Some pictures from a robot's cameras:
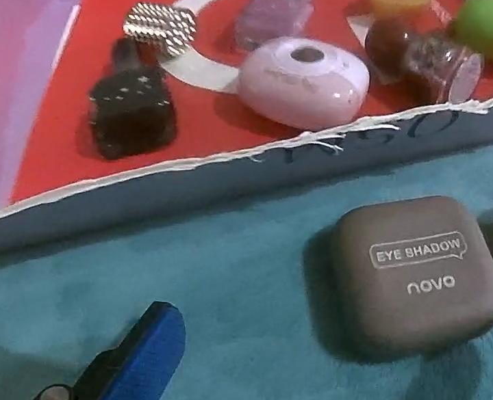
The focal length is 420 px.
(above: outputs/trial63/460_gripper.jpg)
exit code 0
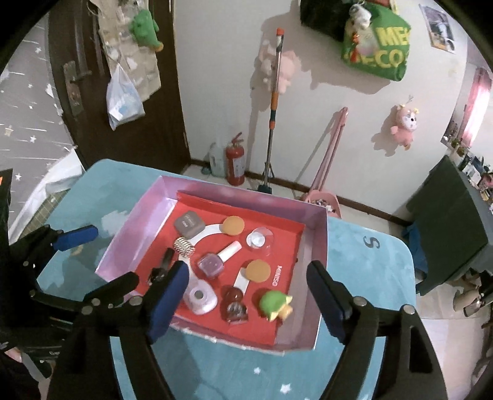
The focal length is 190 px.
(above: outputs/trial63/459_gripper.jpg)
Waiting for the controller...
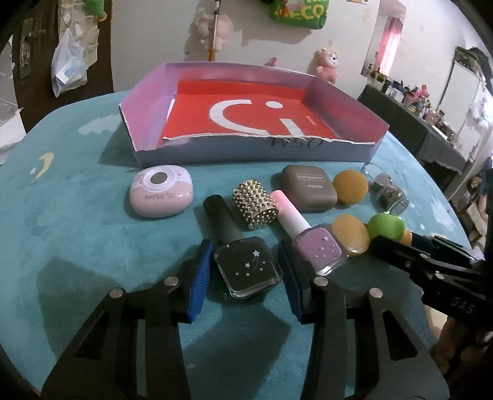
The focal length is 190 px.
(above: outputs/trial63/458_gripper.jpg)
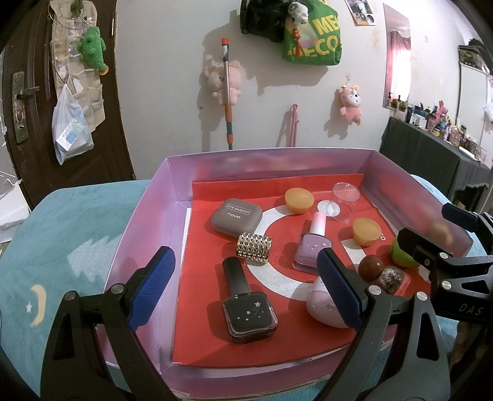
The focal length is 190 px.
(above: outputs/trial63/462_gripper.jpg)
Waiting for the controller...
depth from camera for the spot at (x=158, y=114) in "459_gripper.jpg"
around 979 millimetres
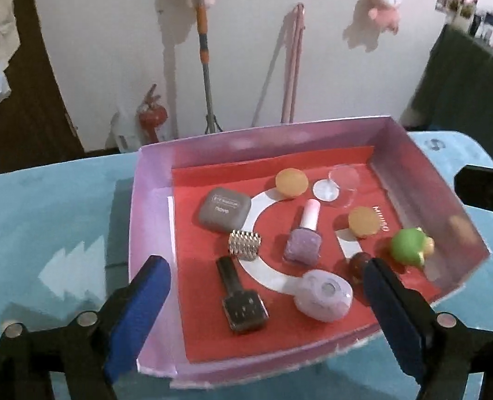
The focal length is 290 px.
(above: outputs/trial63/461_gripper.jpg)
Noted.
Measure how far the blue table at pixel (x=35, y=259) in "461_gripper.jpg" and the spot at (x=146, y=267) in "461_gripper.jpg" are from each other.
around 280 millimetres
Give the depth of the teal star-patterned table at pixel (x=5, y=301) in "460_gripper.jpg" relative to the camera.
around 139 millimetres
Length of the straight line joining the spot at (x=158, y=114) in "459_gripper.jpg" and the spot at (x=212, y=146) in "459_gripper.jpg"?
around 461 millimetres
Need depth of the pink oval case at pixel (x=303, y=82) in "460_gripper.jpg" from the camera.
around 151 millimetres
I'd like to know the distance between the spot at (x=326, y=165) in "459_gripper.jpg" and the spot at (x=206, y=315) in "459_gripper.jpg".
around 1153 millimetres
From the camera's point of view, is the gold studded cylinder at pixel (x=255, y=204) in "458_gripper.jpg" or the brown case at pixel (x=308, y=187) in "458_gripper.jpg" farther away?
the brown case
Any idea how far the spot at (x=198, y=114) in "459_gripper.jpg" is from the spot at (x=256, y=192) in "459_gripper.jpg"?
around 1143 millimetres
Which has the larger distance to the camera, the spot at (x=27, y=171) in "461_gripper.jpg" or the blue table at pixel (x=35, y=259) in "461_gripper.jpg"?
the spot at (x=27, y=171) in "461_gripper.jpg"
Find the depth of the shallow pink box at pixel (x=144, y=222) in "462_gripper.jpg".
around 144 millimetres
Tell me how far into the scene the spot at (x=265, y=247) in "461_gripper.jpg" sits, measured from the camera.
around 291 millimetres
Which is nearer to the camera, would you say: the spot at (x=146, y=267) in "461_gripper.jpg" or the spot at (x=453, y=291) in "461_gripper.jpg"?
the spot at (x=146, y=267) in "461_gripper.jpg"
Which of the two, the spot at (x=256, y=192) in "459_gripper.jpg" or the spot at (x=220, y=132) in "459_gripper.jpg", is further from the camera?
the spot at (x=220, y=132) in "459_gripper.jpg"
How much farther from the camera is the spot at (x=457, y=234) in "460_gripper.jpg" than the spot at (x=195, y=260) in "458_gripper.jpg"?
21 millimetres
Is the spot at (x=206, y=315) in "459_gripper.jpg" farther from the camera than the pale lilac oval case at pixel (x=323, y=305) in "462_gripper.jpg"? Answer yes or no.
yes
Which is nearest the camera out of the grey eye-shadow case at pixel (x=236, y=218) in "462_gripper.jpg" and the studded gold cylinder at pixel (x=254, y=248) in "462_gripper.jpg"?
the studded gold cylinder
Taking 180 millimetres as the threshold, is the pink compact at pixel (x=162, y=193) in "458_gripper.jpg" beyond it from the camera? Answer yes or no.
no
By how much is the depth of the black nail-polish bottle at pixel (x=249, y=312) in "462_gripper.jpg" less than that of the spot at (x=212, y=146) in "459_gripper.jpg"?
1185 millimetres
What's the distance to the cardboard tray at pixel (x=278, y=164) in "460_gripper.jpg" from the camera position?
around 126 millimetres
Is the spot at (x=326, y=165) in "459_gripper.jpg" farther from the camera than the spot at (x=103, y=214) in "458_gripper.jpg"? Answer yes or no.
yes
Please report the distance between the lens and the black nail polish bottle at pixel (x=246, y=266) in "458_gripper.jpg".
around 101 millimetres
